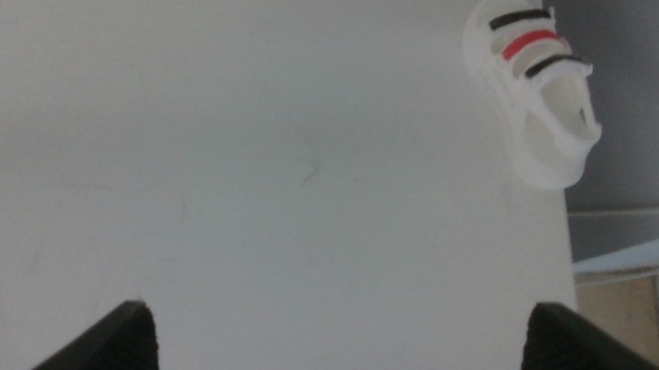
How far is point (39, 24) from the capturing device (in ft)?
1.247

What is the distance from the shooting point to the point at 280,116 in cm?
37.9

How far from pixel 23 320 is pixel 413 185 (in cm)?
23.6

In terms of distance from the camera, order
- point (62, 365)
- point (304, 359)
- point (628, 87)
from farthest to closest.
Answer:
point (628, 87)
point (304, 359)
point (62, 365)

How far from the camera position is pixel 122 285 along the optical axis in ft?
1.115

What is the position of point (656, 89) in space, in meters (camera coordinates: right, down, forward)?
(0.277, -0.081, 0.533)

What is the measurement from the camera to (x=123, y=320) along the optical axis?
102 mm

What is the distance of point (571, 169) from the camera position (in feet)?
1.155

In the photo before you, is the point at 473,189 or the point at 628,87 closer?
the point at 473,189

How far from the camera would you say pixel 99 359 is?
90mm

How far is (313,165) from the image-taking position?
372 millimetres

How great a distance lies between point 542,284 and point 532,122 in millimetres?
94

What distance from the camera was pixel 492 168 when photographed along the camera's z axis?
381 millimetres

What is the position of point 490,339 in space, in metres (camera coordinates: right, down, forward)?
(0.091, 0.087, 0.351)

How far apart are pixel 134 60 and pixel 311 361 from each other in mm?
213

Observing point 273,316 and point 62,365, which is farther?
point 273,316

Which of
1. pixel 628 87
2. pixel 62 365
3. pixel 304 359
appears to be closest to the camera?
pixel 62 365

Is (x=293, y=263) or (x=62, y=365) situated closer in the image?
(x=62, y=365)

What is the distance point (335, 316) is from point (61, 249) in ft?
0.528

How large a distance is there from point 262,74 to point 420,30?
109 millimetres

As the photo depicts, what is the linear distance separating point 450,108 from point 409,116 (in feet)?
0.088

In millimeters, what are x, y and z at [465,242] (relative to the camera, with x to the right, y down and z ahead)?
(80, 34, 366)

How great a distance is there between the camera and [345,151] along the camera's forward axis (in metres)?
0.376
